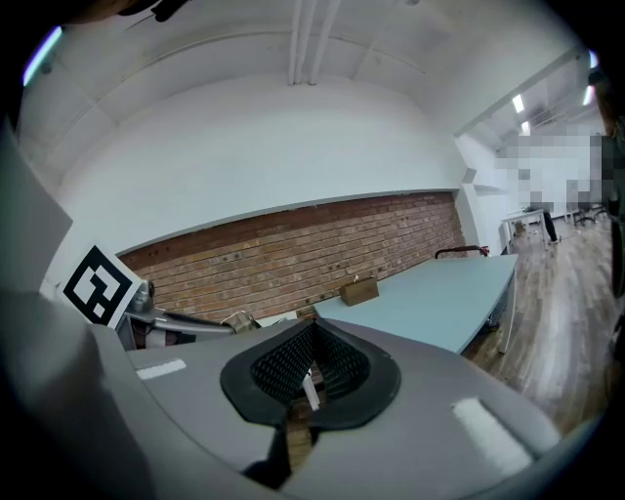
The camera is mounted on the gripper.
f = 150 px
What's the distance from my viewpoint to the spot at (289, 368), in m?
About 0.074 m.
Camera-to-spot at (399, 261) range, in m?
Its depth is about 1.153 m.
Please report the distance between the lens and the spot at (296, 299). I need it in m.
Approximately 0.946 m.
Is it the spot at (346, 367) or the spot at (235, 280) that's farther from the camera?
The spot at (235, 280) is further.
